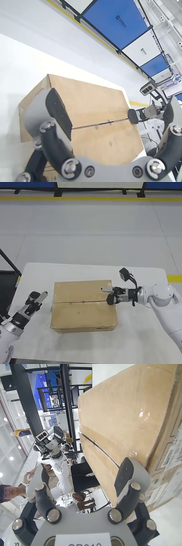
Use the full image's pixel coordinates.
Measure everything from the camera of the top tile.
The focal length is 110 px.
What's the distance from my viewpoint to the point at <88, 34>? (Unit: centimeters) The camera is 237.0 cm from the point at <88, 34>.
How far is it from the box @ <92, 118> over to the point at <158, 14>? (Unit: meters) About 6.074 m apart.
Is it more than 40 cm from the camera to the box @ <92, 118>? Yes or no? No
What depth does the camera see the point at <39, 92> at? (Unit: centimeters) Its depth is about 26.2 cm.
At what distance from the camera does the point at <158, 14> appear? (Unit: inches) It's about 172.7 in away.
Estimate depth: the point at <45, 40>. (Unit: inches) Roughly 57.1 in.
